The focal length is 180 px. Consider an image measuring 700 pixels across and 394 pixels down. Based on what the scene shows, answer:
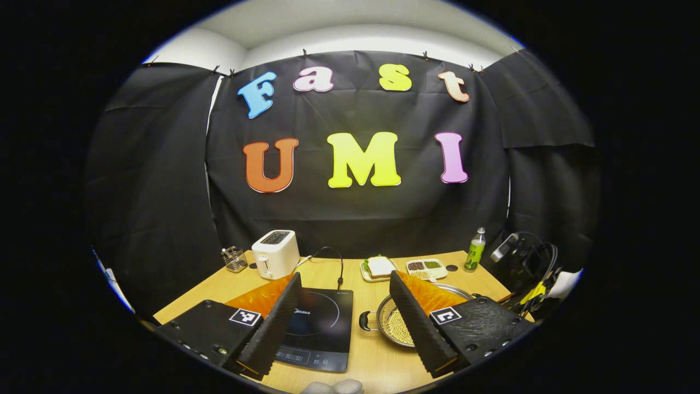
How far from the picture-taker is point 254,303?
0.264 ft

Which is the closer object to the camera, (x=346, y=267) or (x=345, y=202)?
(x=346, y=267)

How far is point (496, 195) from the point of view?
67.1cm

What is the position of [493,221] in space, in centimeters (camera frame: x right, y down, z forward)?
(77.8, 13.6, 68.6)

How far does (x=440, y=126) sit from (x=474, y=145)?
22.3cm

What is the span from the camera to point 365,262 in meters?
0.659

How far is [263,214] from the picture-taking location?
2.626ft

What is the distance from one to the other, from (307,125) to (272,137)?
0.625ft

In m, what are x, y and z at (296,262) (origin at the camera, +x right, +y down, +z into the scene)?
(-0.215, 0.301, 0.657)

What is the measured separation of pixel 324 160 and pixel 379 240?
494 mm

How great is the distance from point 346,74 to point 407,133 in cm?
50.6

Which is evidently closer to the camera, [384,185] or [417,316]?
[417,316]

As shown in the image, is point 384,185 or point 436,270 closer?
point 436,270

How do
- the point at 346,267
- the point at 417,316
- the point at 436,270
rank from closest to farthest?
the point at 417,316, the point at 436,270, the point at 346,267

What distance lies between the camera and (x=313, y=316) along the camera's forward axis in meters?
0.333

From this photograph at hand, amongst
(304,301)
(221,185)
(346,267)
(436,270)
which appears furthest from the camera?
(221,185)

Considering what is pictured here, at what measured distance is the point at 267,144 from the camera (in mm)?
765

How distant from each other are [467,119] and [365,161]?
0.653 m

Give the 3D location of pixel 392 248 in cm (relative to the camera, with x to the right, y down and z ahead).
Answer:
(21.9, 27.6, 80.3)

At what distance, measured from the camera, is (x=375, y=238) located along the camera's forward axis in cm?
79.8

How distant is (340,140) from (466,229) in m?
0.816

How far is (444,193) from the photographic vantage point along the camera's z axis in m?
0.763

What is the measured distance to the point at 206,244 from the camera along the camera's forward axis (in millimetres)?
687
